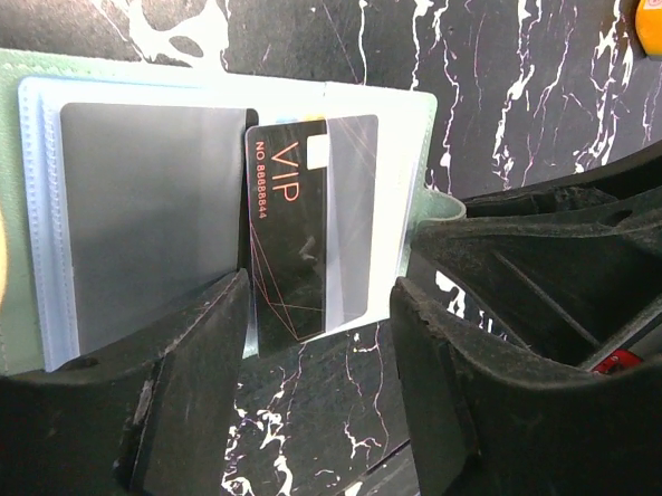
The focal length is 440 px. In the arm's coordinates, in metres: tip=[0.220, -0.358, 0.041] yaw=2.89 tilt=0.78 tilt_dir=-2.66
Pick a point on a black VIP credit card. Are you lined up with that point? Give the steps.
Black VIP credit card: at (287, 186)
Spot straight below the gripper: (295, 271)
Gap right in the picture ≈ -0.002 m
Gap up in the picture ≈ 0.032 m
Picture right, in the arm's axes = (cos(yaw), sin(yaw)) = (cos(2.89), sin(2.89)) = (-0.969, 0.249)
Picture up, in the arm's axes = (-sin(yaw), cos(yaw)) = (-0.249, -0.969)
Move = gap right × picture right + gap up × picture up = -0.002 × (-0.969, 0.249) + 0.032 × (-0.249, -0.969) = (-0.006, -0.032) m
Goal = tip + move = (0.220, -0.358) + (-0.006, -0.032) = (0.214, -0.390) m
Length of the move = √((-0.006)² + (-0.032)²) = 0.033 m
Lined up (within 0.02 m)? 0.033 ≥ 0.02, so no
